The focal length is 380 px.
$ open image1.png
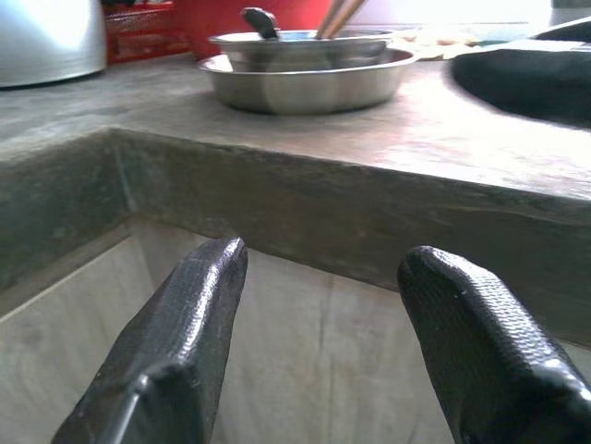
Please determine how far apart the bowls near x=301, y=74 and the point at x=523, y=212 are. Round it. about 6 in
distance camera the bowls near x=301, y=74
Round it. about 10 in
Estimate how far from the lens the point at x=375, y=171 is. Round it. about 8 in
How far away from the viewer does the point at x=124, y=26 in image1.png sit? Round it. about 24 in
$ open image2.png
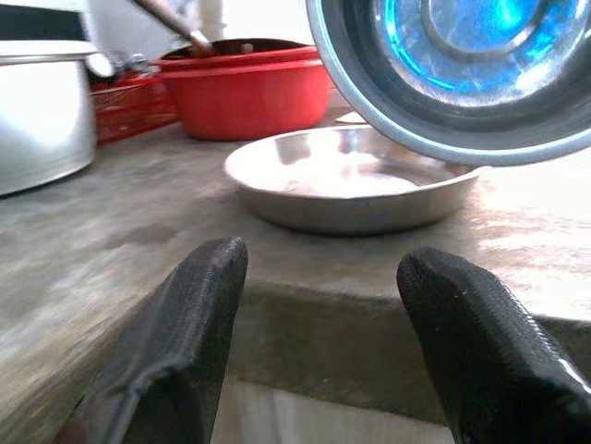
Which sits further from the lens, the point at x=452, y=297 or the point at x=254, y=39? the point at x=254, y=39
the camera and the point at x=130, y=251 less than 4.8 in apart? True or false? false
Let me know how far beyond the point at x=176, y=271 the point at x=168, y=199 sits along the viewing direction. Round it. about 9 in
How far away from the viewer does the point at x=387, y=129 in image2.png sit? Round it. about 6 in
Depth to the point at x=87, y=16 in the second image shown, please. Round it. about 31 in
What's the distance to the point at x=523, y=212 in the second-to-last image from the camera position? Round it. about 7 in
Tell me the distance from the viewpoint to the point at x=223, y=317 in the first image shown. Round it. about 3 in
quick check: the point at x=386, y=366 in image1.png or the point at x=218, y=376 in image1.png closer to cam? the point at x=218, y=376 in image1.png
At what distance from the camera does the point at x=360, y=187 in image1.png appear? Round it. about 8 in
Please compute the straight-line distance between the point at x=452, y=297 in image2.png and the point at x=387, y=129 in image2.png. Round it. about 4 in
